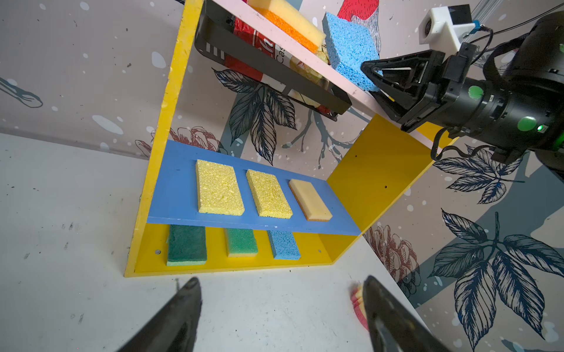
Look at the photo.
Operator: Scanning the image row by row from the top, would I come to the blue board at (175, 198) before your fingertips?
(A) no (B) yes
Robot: B
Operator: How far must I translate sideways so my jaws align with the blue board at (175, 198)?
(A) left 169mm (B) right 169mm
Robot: A
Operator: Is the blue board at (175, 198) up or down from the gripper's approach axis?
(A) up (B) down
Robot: B
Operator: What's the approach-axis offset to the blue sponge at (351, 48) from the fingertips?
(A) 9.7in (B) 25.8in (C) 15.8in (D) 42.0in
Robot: A
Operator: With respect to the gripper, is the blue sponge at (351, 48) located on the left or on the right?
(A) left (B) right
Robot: B
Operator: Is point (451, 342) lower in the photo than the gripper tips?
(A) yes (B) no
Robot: A
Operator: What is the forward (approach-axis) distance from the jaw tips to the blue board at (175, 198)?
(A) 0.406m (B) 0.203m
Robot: B
